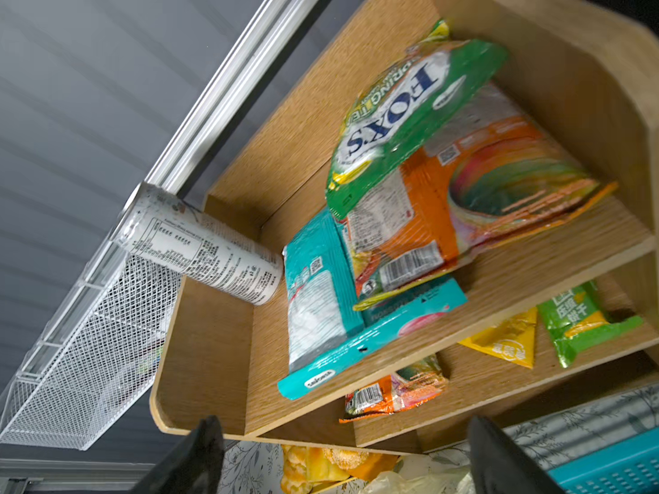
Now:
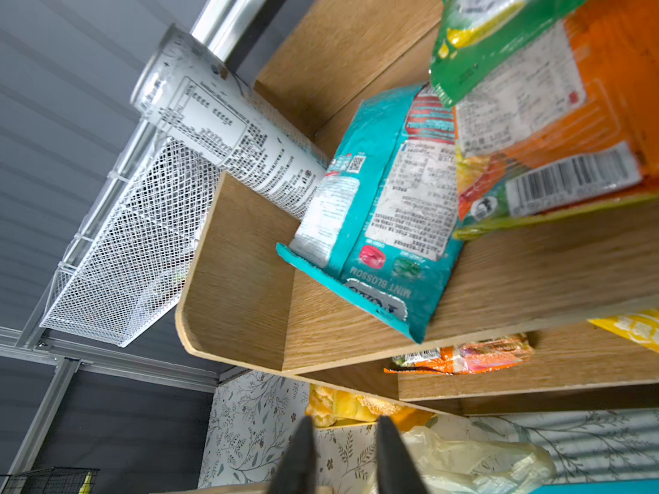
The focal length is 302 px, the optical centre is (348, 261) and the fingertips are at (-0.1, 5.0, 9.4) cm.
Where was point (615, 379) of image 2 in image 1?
[502, 392]
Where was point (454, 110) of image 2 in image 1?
[348, 221]
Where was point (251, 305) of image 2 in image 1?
[214, 381]
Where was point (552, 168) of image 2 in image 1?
[402, 258]
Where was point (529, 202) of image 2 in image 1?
[392, 281]
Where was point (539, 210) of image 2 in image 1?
[398, 285]
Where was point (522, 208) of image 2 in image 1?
[389, 285]
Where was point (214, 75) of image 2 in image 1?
[175, 212]
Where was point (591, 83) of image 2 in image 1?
[415, 205]
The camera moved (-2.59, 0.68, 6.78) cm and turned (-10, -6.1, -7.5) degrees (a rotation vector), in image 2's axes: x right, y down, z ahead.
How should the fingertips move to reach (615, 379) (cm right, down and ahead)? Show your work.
In image 1: (502, 392)
Lens distortion: small
Corrected for the turn = (502, 392) rotated by (10, 6.1, 7.5) degrees = (518, 359)
Parallax in x = 518 - 615 = -97 px
Pixels from centre = 518 - 348 = 170 px
Depth = (focal length * move right - pixels from centre * move ahead) / parallax = (302 * (-2.59) - 170 * 6.78) / (-97) = (-782.18 - 1152.6) / (-97) = -1934.78 / (-97) = 19.9 cm
Right of the camera ≈ 17.7 cm
Down from the camera ≈ 7.3 cm
Offset = (right, down, depth) - fingertips = (17.7, 7.3, 19.9) - (-0.1, 5.0, 9.4) = (17.8, 2.3, 10.5) cm
If I closed now, would that point be between the fingertips? no
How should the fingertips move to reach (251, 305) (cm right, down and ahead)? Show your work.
In image 1: (214, 381)
Lens distortion: small
Corrected for the turn = (214, 381) rotated by (10, 6.1, 7.5) degrees = (246, 305)
Parallax in x = 246 - 251 = -5 px, too small to triangulate
Estimated depth ≈ 21.6 cm
Right of the camera ≈ -6.9 cm
Down from the camera ≈ 3.0 cm
Offset = (right, down, depth) - fingertips = (-6.9, 3.0, 21.6) - (-0.1, 5.0, 9.4) = (-6.8, -2.0, 12.2) cm
If I closed now, would that point be between the fingertips? no
